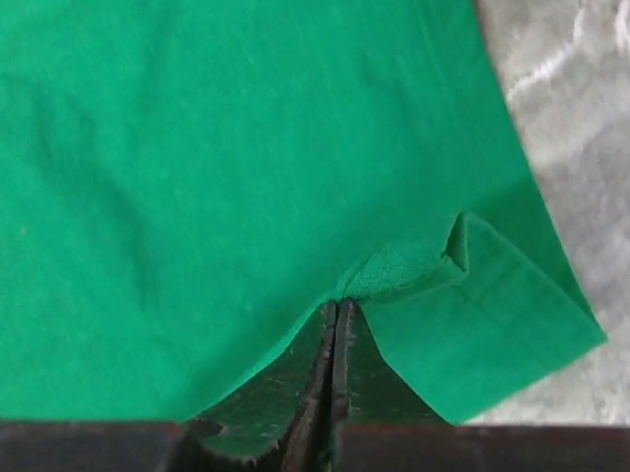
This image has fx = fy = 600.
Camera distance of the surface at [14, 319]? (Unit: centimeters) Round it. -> roughly 25 cm
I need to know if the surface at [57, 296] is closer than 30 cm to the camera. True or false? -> true
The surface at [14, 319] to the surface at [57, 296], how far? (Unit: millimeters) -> roughly 21 mm
